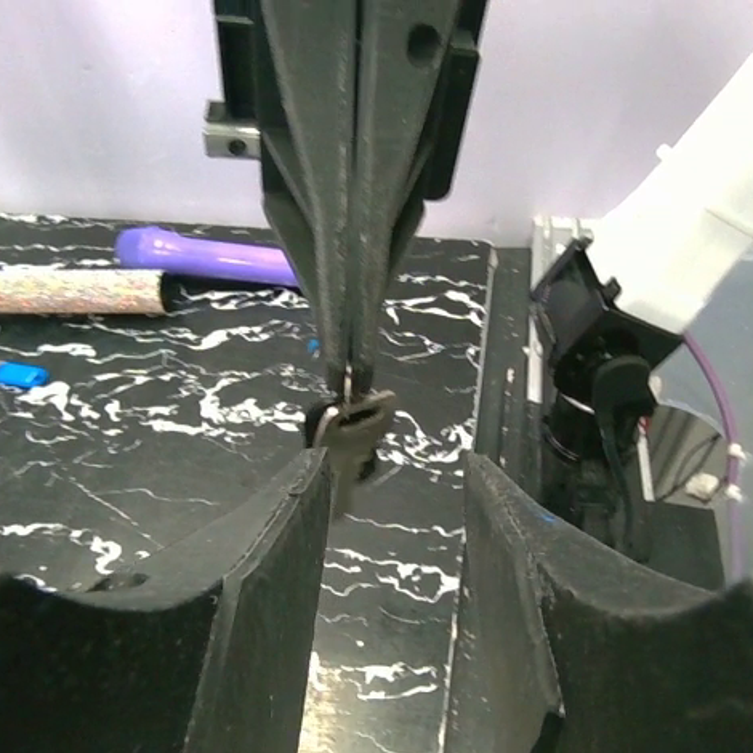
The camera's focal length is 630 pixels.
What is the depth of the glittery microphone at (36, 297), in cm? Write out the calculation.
Actual size ~ 4.1 cm
Opposite edges: (36, 268), (36, 313)
Apparent size = 313 - 268 = 45 px
Depth = focal length * actual size / apparent size = 630 * 4.1 / 45 = 57.4 cm
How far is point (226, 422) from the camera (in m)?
0.486
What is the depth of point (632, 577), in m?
0.076
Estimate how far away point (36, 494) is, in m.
0.444
